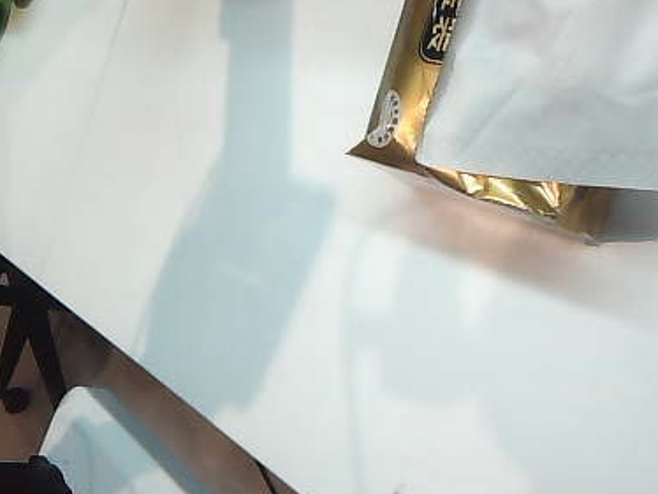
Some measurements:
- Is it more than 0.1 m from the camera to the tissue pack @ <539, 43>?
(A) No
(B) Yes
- B
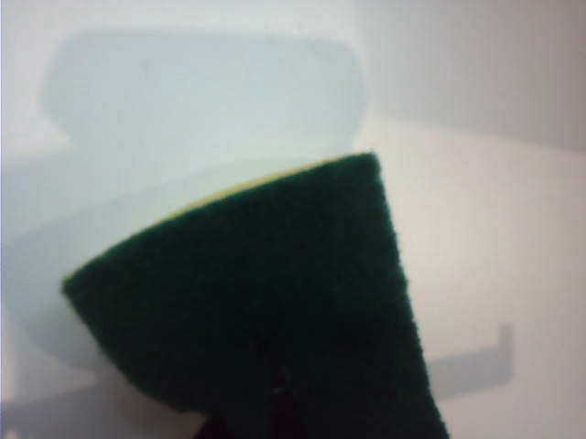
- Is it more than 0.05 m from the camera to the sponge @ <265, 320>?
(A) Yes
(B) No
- A
